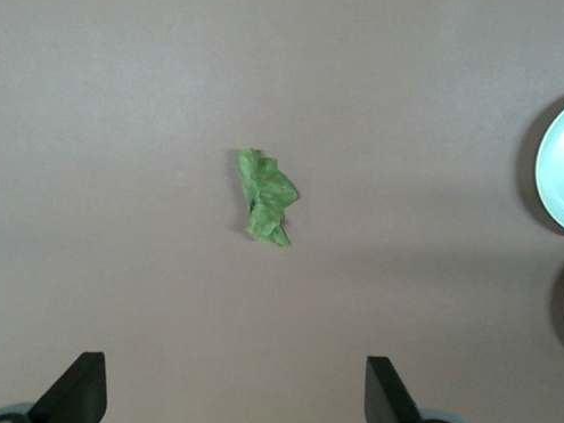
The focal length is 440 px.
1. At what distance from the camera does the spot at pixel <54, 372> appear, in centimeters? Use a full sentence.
Looking through the camera, the spot at pixel <54, 372> is about 66.4 centimeters away.
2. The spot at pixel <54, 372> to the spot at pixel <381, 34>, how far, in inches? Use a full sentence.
As the crow flies, the spot at pixel <54, 372> to the spot at pixel <381, 34> is 26.9 inches.
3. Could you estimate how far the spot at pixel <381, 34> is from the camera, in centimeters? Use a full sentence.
In this image, the depth of the spot at pixel <381, 34> is roughly 57.7 centimeters.
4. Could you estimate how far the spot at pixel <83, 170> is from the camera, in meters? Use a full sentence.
The distance between the lens and the spot at pixel <83, 170> is 0.612 meters.
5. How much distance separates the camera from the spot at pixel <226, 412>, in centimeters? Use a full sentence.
Looking through the camera, the spot at pixel <226, 412> is about 66.8 centimeters away.
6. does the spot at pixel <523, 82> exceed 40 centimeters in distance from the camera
Yes.
